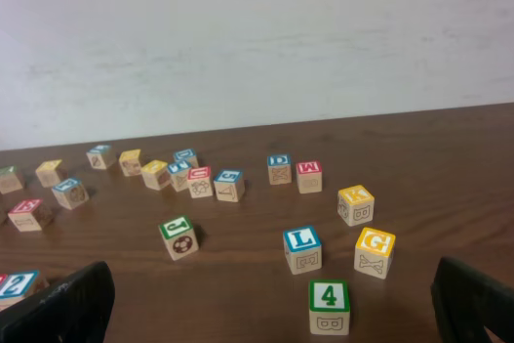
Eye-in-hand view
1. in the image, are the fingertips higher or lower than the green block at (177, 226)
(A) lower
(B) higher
(A) lower
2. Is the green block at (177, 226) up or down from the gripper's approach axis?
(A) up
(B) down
(B) down
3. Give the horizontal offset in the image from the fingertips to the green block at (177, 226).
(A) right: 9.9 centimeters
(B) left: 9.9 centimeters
(B) left: 9.9 centimeters
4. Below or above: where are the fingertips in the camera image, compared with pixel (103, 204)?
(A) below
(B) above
(A) below
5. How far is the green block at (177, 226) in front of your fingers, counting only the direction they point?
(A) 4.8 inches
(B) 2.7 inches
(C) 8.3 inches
(C) 8.3 inches
